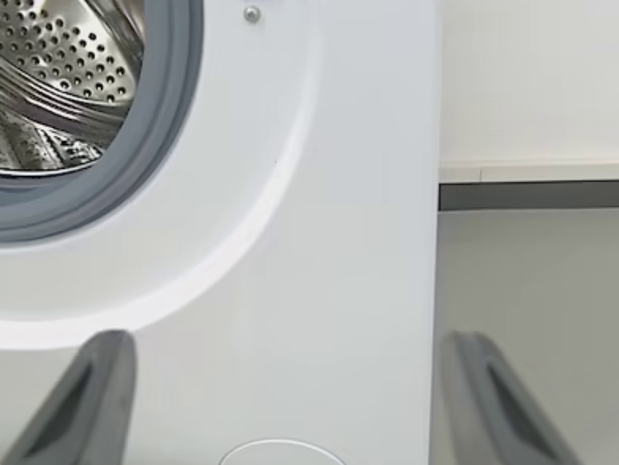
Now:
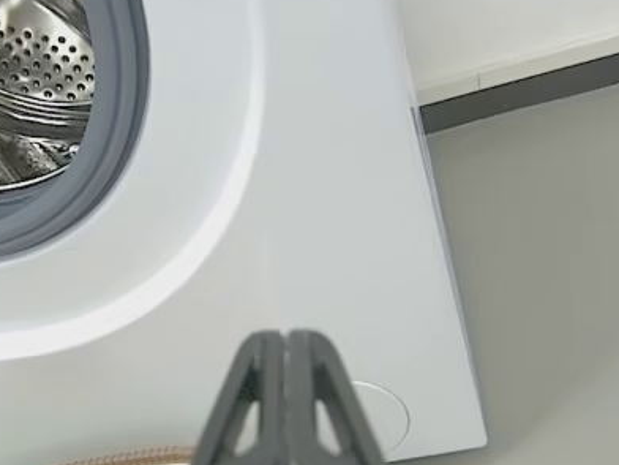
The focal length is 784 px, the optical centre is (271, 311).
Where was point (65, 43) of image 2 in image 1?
[95, 40]
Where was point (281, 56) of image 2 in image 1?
[328, 118]
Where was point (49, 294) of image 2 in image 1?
[31, 291]
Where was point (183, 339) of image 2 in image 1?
[156, 365]
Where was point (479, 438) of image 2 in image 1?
out of view
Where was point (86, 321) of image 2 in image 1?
[61, 326]
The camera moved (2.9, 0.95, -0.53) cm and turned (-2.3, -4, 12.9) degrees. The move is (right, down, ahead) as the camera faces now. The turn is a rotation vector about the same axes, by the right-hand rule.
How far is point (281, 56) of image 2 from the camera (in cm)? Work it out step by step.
In image 1: (328, 118)
Lens distortion: small
Corrected for the turn = (328, 118) rotated by (2.3, 4, -12.9) degrees = (335, 69)
Shift in x = 335 - 281 = 54 px
Pixels from centre = 335 - 271 = 64 px
Depth = (focal length * move right - pixels from centre * move ahead) / shift = (784 * 2.9 - 64 * (-0.53)) / 54 = (2273.6 - (-33.92)) / 54 = 2307.52 / 54 = 42.7 cm
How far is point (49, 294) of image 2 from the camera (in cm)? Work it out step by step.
In image 1: (31, 291)
Lens distortion: small
Corrected for the turn = (31, 291) rotated by (2.3, 4, -12.9) degrees = (87, 307)
Shift in x = 87 - 49 = 38 px
Pixels from centre = 87 - 271 = -184 px
Depth = (focal length * move right - pixels from centre * move ahead) / shift = (784 * 2.9 - (-184) * (-0.53)) / 38 = (2273.6 - 97.52) / 38 = 2176.08 / 38 = 57.3 cm
